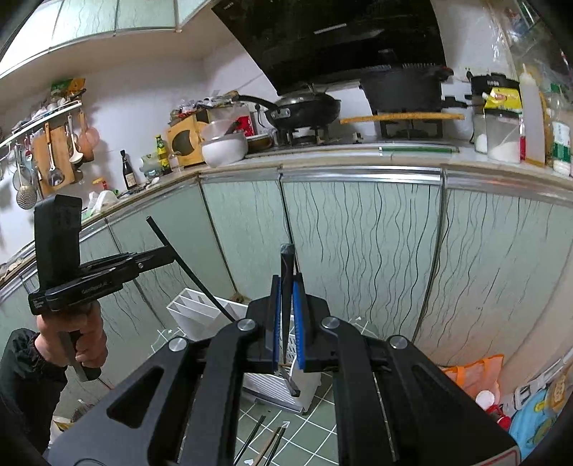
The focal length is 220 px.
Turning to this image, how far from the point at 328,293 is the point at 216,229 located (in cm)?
57.9

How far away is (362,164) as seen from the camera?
0.48 m

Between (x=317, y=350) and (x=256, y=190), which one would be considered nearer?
(x=317, y=350)

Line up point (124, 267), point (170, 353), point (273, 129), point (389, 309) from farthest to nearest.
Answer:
point (273, 129) → point (389, 309) → point (124, 267) → point (170, 353)

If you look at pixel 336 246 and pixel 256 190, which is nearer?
pixel 336 246

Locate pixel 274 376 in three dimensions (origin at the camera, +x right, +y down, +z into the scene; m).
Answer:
(-0.011, 0.171, 0.216)

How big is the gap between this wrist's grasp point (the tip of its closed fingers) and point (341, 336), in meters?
0.06

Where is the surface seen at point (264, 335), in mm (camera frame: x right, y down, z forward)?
(-7, 41, 78)

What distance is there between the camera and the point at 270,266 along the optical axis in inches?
34.20

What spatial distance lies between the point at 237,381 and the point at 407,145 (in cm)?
57.9

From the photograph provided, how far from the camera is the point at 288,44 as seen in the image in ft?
2.46

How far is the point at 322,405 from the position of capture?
0.944 feet

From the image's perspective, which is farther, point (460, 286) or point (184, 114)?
point (184, 114)

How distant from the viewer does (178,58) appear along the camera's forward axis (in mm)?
1132

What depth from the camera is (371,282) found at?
0.60m

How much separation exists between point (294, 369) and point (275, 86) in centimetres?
124.3

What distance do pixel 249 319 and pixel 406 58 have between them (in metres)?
1.01

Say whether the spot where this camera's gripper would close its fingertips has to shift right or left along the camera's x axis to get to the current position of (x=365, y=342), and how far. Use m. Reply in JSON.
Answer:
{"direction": "right", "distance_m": 0.029}

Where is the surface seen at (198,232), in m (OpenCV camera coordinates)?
(-0.387, 0.012, 0.952)

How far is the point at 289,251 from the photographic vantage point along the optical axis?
106 millimetres

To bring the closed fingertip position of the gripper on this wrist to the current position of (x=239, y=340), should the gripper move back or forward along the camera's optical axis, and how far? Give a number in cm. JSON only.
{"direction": "back", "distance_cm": 5.9}

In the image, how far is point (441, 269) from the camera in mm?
436

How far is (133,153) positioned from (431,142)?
148.1 centimetres

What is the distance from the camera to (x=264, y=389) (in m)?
0.27

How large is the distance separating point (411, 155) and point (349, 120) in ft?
0.91

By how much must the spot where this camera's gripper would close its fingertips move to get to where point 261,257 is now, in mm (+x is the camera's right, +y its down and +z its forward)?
(-91, 73, 749)

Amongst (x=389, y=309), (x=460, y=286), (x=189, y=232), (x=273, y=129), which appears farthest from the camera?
(x=273, y=129)
